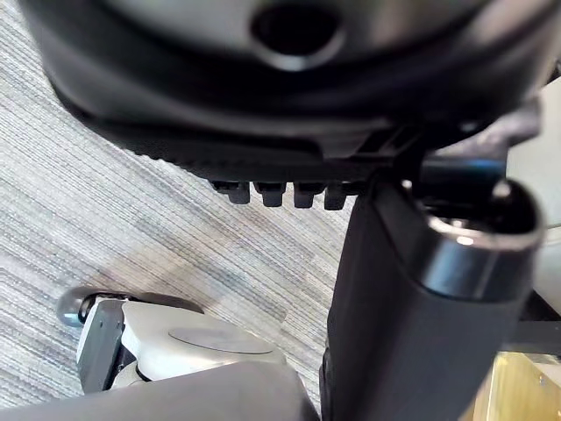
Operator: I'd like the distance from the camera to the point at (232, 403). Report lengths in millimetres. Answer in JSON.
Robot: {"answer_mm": 74}
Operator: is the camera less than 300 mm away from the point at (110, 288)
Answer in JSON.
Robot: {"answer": false}
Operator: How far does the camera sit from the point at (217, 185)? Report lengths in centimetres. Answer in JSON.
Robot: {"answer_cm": 11.0}
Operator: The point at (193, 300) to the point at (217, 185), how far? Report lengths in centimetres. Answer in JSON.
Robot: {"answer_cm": 37.9}
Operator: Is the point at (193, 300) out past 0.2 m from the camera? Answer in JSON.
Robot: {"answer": true}
